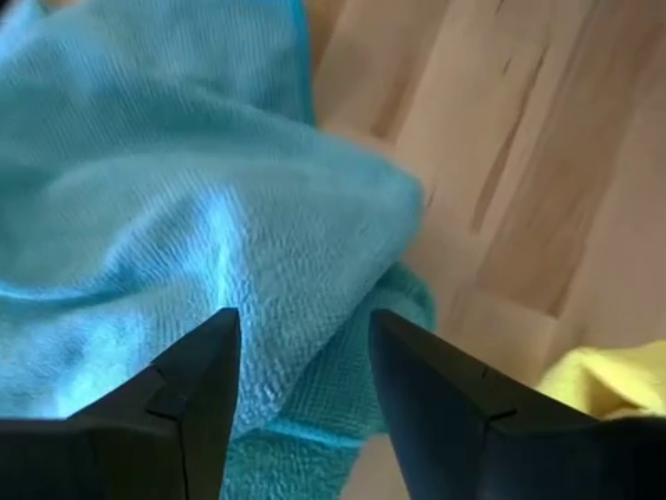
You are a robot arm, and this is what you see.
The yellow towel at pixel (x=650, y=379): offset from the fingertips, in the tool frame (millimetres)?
103 mm right; 25 mm down; 16 mm forward
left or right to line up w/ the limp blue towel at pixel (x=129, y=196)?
Left
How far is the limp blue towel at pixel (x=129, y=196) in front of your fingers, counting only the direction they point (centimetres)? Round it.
5 cm
